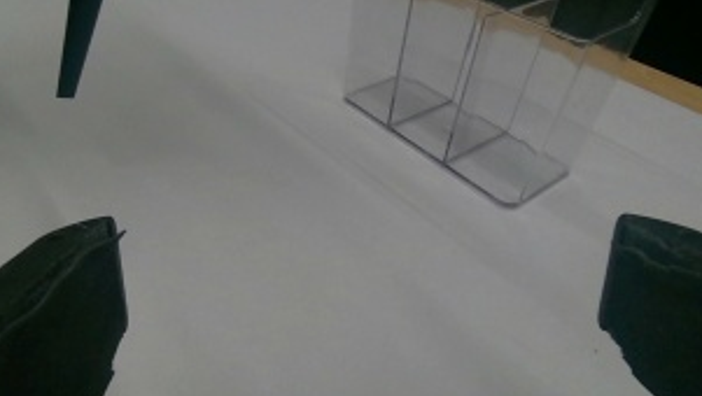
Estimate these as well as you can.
the spot at (x=33, y=164) range from camera ... 23.6 cm.
the spot at (x=178, y=315) range from camera ... 18.3 cm.
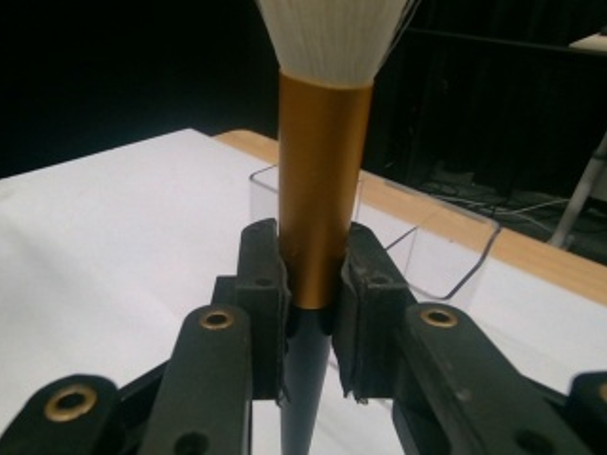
the spot at (x=50, y=376) range from camera ... 22.9 cm.
the spot at (x=486, y=349) range from camera ... 6.4 cm.
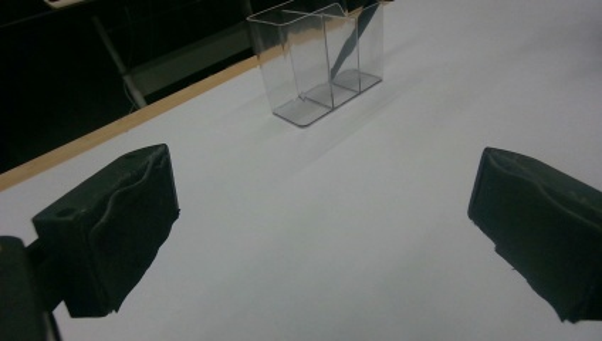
the spot at (x=516, y=314) range from camera ... 15.1 cm.
the spot at (x=584, y=141) range from camera ... 23.3 cm.
